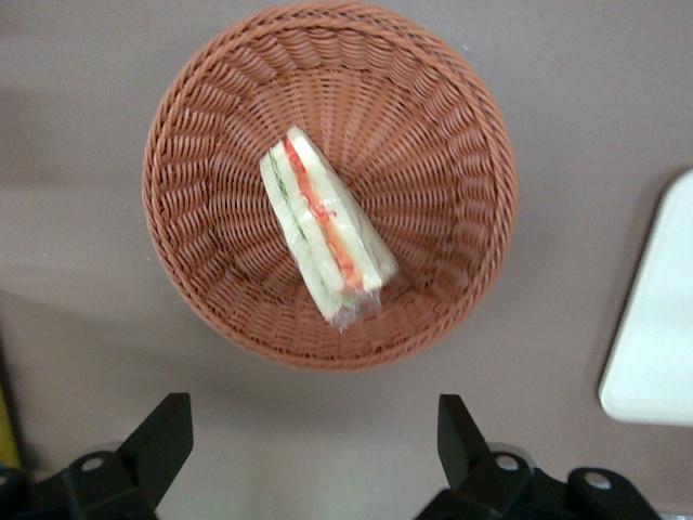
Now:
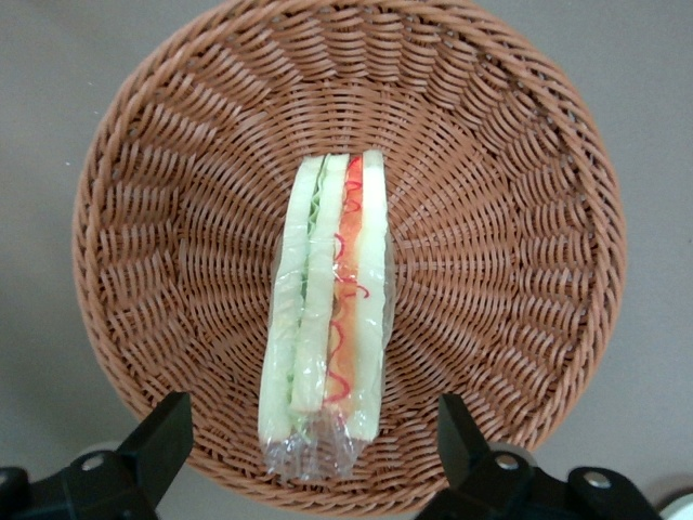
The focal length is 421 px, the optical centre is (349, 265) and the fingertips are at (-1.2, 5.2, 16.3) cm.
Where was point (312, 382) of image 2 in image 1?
[329, 276]
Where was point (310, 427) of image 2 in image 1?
[346, 299]
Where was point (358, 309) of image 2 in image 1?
[335, 225]
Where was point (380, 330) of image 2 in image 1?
[353, 229]
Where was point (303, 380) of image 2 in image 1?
[326, 278]
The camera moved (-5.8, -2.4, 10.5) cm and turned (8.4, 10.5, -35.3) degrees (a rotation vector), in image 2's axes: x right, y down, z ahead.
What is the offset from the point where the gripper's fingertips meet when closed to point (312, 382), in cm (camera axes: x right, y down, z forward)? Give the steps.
In image 1: (329, 276)
Lens distortion: small
With the camera's turn undone = (329, 276) rotated by (-8.4, -10.5, 35.3) degrees = (232, 298)
Shift in y = 298 − 382 = -84 px
Pixels from centre = 298 − 265 = 33 px
Depth = (focal length × move down − pixels from centre × move ahead) ÷ shift = (421 × (-2.4) − 33 × 10.5) ÷ (-84) = (-1010.4 − 346.5) ÷ (-84) = -1356.9 ÷ (-84) = 16.2 cm
Right of the camera = (x − centre x) × depth ÷ focal length = (312 − 349) × 16.2 ÷ 421 = -1.4 cm
Down from the camera = (y − centre y) × depth ÷ focal length = (382 − 265) × 16.2 ÷ 421 = 4.5 cm
From the fingertips = (right, down, depth) − fingertips = (-1.4, 4.5, 16.2) − (-1.2, 5.2, 16.3) = (-0.2, -0.7, -0.1) cm
Would the fingertips close on that exact spot? yes
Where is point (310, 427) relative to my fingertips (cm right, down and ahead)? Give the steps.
In image 1: (346, 299)
Lens distortion: small
With the camera's turn undone = (346, 299) rotated by (-8.4, -10.5, 35.3) degrees = (233, 328)
Shift in y = 328 − 427 = -99 px
Pixels from centre = 328 − 265 = 63 px
Depth = (focal length × move down − pixels from centre × move ahead) ÷ shift = (421 × (-2.4) − 63 × 10.5) ÷ (-99) = (-1010.4 − 661.5) ÷ (-99) = -1671.9 ÷ (-99) = 16.9 cm
Right of the camera = (x − centre x) × depth ÷ focal length = (310 − 349) × 16.9 ÷ 421 = -1.6 cm
Down from the camera = (y − centre y) × depth ÷ focal length = (427 − 265) × 16.9 ÷ 421 = 6.5 cm
From the fingertips = (right, down, depth) − fingertips = (-1.6, 6.5, 16.9) − (-1.2, 5.2, 16.3) = (-0.4, 1.3, 0.6) cm
Would the fingertips close on that exact spot? maybe
